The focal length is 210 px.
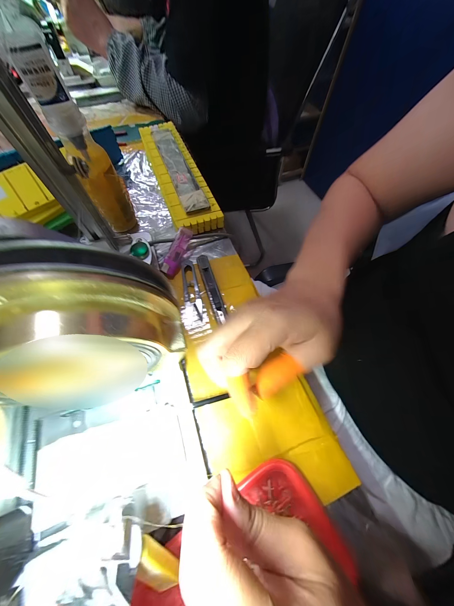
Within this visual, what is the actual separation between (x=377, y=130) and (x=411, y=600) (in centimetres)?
182.2

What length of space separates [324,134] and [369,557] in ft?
5.722

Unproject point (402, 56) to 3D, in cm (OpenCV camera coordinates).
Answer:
(81.0, -113.7, 97.5)

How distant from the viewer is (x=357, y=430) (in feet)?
0.919

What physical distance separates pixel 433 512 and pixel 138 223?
600 mm

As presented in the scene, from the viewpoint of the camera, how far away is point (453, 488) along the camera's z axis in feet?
0.857

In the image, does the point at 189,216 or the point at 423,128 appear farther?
the point at 189,216

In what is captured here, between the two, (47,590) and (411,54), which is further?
(411,54)

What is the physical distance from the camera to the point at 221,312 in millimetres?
279

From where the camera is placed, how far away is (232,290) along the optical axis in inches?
12.25

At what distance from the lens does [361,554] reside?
180 millimetres

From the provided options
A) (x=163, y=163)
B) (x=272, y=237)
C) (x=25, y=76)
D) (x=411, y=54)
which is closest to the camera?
(x=25, y=76)

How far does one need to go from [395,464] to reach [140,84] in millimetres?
907

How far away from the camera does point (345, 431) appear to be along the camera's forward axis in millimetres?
274

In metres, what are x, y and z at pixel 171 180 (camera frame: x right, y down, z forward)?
(-0.104, -0.229, 0.397)

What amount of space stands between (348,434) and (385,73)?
5.511 ft

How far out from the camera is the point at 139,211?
39.5cm

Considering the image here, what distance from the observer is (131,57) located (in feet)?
1.661

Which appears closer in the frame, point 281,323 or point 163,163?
point 281,323

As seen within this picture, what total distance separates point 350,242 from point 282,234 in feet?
5.118

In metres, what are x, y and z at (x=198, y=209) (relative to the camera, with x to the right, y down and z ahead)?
(-0.048, -0.156, 0.355)

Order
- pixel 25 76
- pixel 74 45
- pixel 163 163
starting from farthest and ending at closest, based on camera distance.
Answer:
1. pixel 74 45
2. pixel 163 163
3. pixel 25 76

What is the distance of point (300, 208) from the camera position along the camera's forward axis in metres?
1.635
